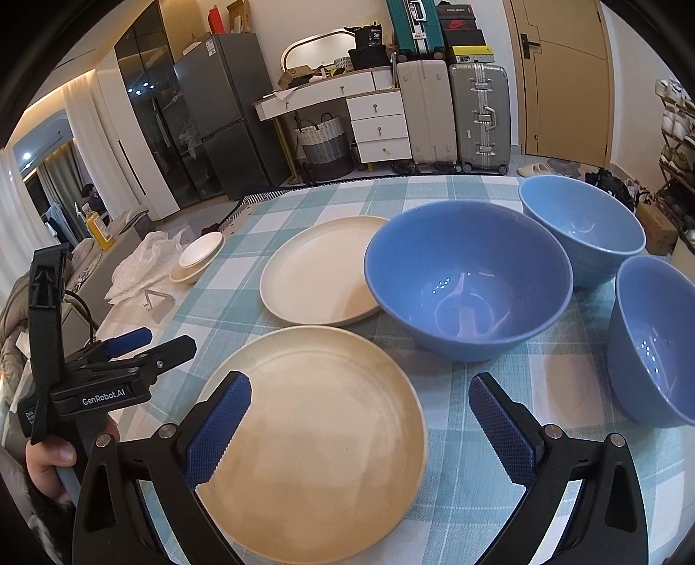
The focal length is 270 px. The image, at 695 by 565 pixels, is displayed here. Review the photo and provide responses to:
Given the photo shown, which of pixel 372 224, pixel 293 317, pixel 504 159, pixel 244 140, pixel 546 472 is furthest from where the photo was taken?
pixel 244 140

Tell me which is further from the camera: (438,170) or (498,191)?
(438,170)

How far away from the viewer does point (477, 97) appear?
122.8 cm

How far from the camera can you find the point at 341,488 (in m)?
0.175

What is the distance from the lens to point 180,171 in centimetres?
224.7

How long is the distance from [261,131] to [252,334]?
2.215 metres

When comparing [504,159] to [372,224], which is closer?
[372,224]

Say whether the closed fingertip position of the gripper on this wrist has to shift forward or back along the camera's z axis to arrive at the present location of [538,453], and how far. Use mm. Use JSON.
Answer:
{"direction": "back", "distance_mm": 74}

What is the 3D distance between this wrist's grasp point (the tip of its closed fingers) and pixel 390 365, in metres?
0.089

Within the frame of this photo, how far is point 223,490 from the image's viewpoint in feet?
0.581

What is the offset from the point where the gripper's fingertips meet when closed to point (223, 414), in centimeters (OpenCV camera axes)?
(-5.0, 0.5, -4.9)

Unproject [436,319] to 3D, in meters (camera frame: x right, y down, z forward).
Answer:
(0.080, 0.020, 0.267)

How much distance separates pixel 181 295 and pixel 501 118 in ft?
6.539

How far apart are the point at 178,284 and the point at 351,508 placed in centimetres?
75.2

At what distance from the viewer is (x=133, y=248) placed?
0.957 m

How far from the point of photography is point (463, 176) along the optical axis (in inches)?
20.47

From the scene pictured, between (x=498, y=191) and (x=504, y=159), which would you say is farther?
(x=504, y=159)

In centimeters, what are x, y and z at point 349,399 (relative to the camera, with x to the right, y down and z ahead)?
(-0.8, 8.8, 22.5)

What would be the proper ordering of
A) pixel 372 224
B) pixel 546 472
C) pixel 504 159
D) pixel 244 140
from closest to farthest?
pixel 546 472
pixel 372 224
pixel 504 159
pixel 244 140

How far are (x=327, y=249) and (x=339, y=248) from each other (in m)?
0.020

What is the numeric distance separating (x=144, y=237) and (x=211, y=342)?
5.645 ft

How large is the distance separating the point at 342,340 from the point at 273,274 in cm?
18.7

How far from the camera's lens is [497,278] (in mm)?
265

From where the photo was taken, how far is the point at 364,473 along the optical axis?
0.181m

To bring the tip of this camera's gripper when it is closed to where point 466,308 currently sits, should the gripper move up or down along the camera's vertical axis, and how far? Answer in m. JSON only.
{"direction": "up", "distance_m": 0.027}

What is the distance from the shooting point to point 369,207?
0.493 m

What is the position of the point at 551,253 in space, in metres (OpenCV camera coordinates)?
(0.177, -0.043, 0.195)
